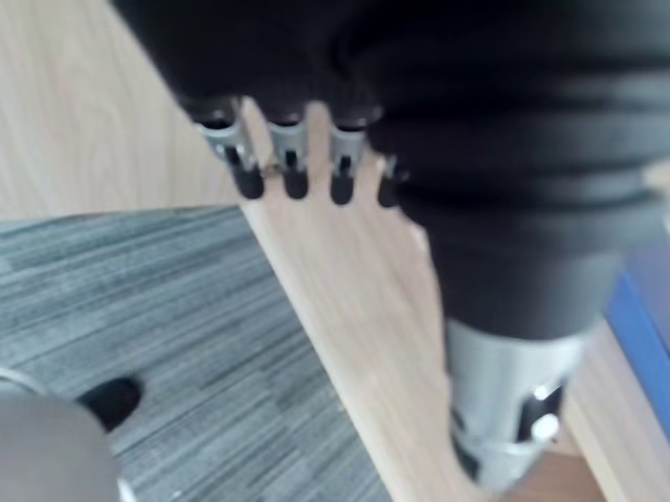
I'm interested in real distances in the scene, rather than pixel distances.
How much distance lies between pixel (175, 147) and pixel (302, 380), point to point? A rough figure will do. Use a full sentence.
Between pixel (175, 147) and pixel (302, 380), the distance is 46 cm.
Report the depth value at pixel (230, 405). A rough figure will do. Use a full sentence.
Along the camera's viewing axis, pixel (230, 405) is 56 cm out.
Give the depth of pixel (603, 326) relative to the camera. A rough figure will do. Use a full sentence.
Measured from the camera, pixel (603, 326) is 36 cm away.
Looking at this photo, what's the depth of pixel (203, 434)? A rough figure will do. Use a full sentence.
Relative to the camera, pixel (203, 434) sits at a depth of 53 cm.
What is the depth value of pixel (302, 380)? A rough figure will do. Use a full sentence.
The photo places pixel (302, 380) at a depth of 63 cm.
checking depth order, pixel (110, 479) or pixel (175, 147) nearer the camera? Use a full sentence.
Weighing pixel (110, 479) against pixel (175, 147) for camera distance, the nearer is pixel (110, 479).
